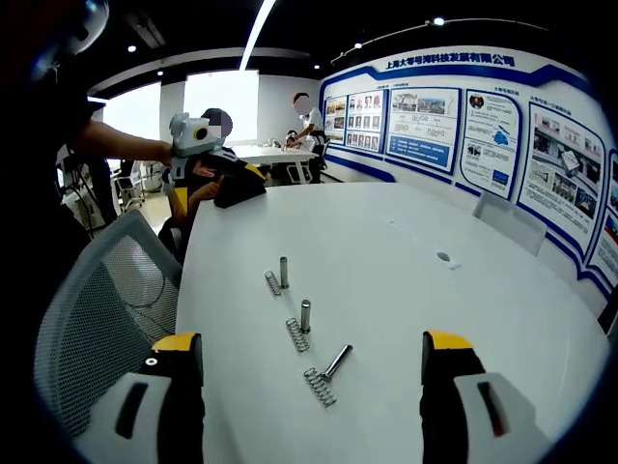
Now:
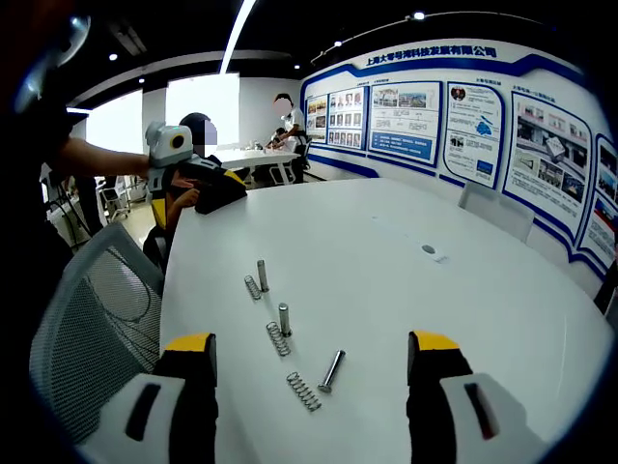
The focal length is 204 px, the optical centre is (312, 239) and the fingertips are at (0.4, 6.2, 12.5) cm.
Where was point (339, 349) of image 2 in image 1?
[347, 343]
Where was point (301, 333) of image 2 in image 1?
[317, 328]
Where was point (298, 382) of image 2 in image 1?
[315, 378]
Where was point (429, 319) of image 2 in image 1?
[440, 321]
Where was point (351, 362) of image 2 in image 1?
[361, 359]
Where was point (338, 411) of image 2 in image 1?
[350, 407]
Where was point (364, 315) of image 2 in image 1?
[378, 315]
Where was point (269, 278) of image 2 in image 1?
[289, 276]
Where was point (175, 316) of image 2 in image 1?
[191, 307]
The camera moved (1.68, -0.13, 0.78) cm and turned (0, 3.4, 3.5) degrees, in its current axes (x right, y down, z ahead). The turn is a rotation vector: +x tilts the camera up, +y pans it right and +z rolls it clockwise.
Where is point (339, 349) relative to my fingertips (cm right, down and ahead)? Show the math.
In image 1: (347, 343)
Lens distortion: too large to triangulate
Depth by eye: about 23.6 cm
Right of the camera: about 3.5 cm
Down from the camera: about 14.4 cm
Offset = (right, down, depth) - fingertips = (3.5, 14.4, 23.6) - (0.4, 6.2, 12.5) = (3.1, 8.2, 11.1) cm
Between the fingers? no
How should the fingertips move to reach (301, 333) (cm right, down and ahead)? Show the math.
In image 1: (317, 328)
Lens distortion: too large to triangulate
Depth by eye: about 26.0 cm
Right of the camera: about -1.5 cm
Down from the camera: about 12.9 cm
Offset = (right, down, depth) - fingertips = (-1.5, 12.9, 26.0) - (0.4, 6.2, 12.5) = (-1.9, 6.7, 13.5) cm
Between the fingers? no
